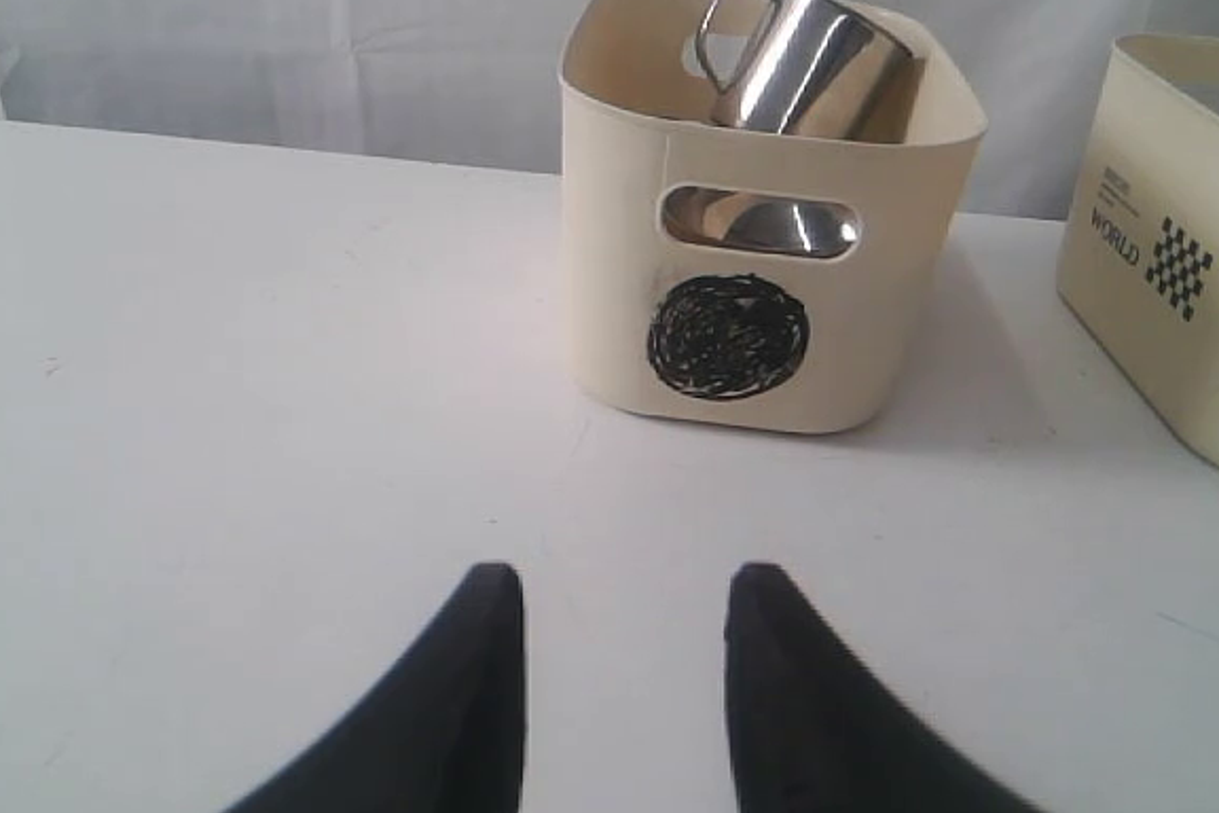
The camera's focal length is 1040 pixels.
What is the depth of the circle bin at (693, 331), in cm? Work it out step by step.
True size ≈ 15.5 cm
Opposite edges: (564, 187), (944, 232)
Size in pixels = sqrt((944 - 564)^2 + (232 - 187)^2) = 383 px
Depth = focal length * true size / size in pixels = 1040 * 15.5 / 383 = 42.1 cm
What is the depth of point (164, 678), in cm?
32.7
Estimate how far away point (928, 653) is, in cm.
36.5
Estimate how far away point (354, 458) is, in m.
0.432
